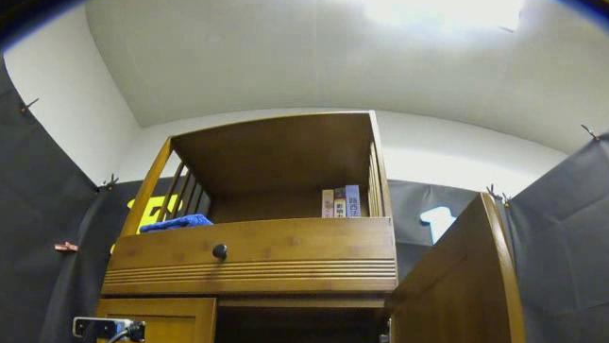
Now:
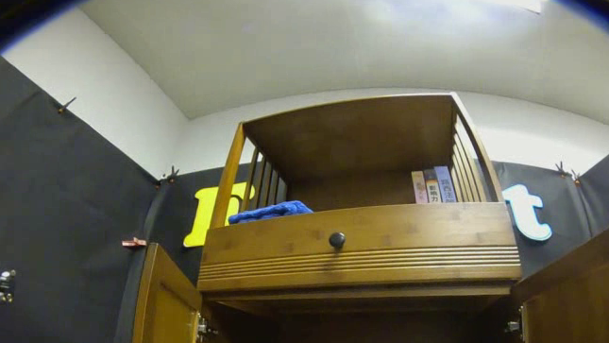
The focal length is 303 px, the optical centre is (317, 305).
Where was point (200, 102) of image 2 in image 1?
[155, 111]
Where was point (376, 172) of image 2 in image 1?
[295, 190]
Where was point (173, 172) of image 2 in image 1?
[112, 180]
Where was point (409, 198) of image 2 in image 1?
[313, 215]
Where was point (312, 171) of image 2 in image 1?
[235, 186]
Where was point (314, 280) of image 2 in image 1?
[197, 288]
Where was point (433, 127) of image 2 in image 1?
[348, 146]
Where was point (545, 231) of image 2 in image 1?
hidden
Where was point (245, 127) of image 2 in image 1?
[173, 140]
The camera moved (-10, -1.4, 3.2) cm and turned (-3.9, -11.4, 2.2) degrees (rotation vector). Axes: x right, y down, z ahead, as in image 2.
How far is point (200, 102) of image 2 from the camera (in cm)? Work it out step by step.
In image 1: (155, 111)
Lens distortion: too large to triangulate
Depth ≈ 195.2 cm
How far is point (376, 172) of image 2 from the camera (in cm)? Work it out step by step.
In image 1: (295, 190)
Lens distortion: too large to triangulate
Depth ≈ 93.4 cm
